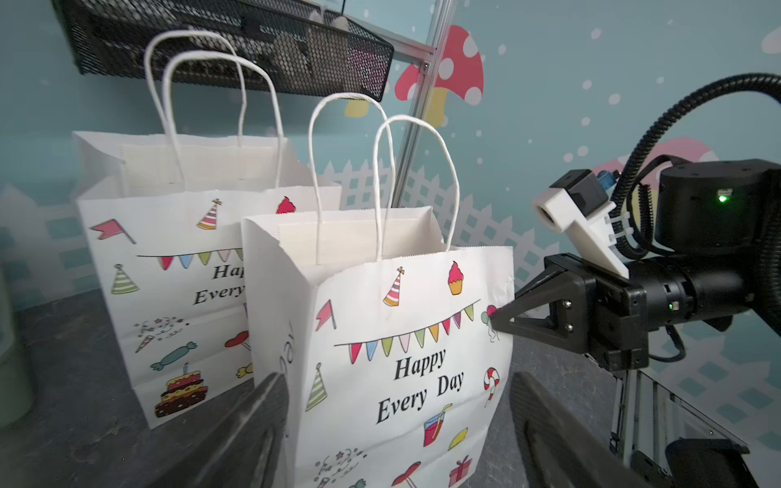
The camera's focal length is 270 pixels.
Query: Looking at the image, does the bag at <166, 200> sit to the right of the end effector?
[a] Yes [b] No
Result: b
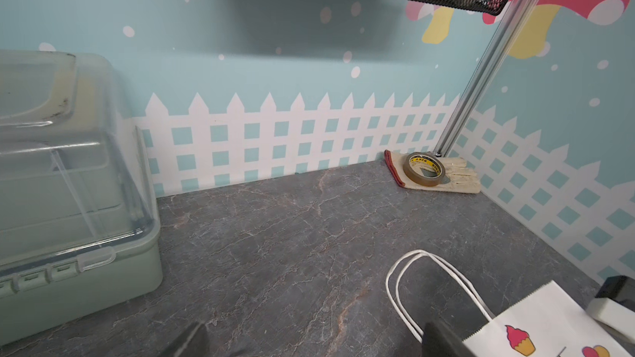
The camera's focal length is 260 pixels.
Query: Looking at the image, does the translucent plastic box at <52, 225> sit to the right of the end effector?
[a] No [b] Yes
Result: a
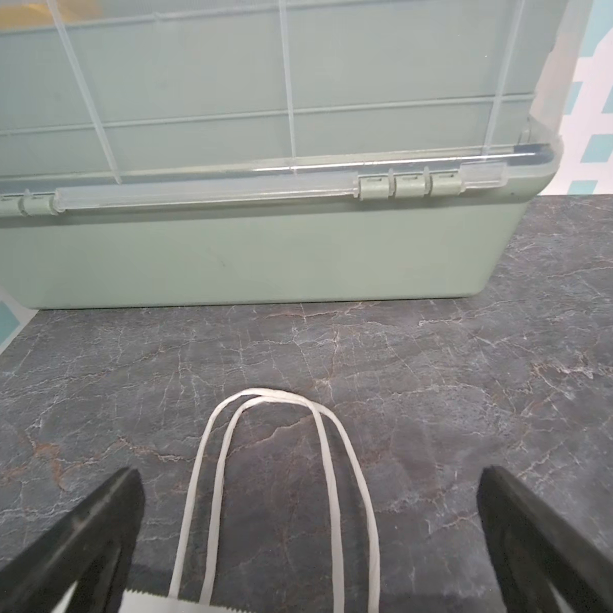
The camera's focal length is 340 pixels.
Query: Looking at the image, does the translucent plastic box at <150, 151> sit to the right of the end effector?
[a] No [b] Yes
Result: a
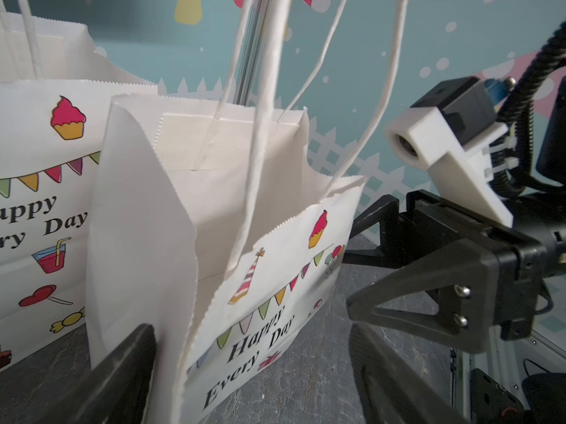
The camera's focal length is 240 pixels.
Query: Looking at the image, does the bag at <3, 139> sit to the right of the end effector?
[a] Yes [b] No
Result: b
